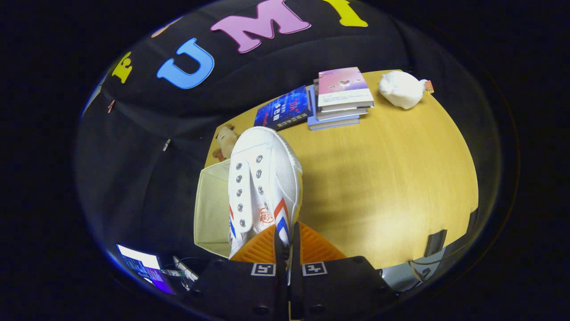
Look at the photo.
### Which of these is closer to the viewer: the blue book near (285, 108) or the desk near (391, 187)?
the desk

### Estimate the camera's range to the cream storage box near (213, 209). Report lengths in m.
0.411 m

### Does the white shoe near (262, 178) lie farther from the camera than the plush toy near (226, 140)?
no

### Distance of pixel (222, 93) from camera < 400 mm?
no

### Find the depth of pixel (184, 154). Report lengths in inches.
39.0 in

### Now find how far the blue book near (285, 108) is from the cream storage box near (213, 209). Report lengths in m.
0.474 m

